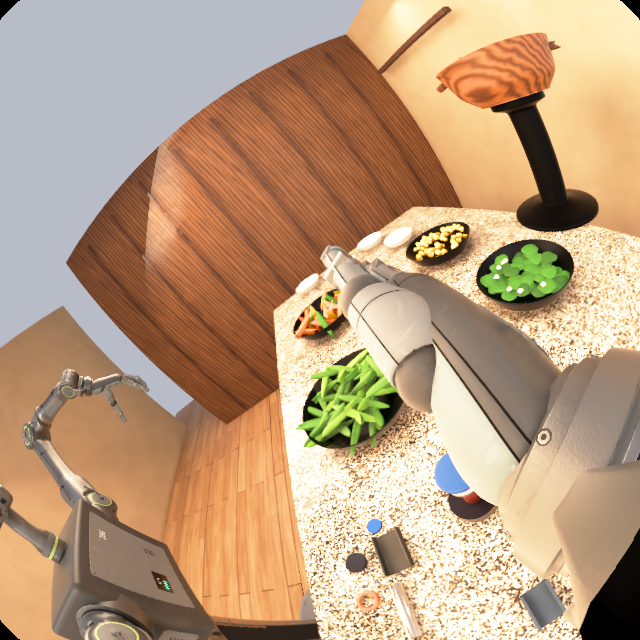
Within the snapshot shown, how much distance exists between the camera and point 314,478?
670mm

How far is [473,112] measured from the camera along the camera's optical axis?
1.43 metres

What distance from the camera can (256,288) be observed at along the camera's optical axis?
2.54 m

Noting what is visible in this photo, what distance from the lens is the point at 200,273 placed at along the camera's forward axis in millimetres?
2373

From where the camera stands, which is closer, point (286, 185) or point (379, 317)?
point (379, 317)

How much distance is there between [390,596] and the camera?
0.30 meters

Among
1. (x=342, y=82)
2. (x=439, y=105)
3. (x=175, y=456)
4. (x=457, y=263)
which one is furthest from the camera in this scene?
(x=175, y=456)

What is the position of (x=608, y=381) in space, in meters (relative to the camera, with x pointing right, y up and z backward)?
(0.059, -0.013, -0.030)

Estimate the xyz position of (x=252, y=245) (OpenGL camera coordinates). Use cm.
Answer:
(-62.9, 69.5, -234.6)

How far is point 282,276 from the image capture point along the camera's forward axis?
8.355 ft

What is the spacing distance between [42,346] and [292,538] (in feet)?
11.79

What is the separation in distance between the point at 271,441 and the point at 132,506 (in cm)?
198.5

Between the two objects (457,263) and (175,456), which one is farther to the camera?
(175,456)

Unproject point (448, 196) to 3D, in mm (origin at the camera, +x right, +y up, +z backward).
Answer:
(1448, 1391, -2515)

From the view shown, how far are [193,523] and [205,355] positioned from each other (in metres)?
1.89

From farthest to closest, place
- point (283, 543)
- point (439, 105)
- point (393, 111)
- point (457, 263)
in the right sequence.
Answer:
point (393, 111) → point (439, 105) → point (283, 543) → point (457, 263)

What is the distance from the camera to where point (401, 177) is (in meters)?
2.36

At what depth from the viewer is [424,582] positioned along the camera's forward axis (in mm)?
295

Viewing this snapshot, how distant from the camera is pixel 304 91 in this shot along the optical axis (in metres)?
1.86

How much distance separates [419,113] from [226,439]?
4.24 metres

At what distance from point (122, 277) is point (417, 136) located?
11.268 feet

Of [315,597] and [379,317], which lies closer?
[379,317]

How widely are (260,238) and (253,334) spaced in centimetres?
99.4
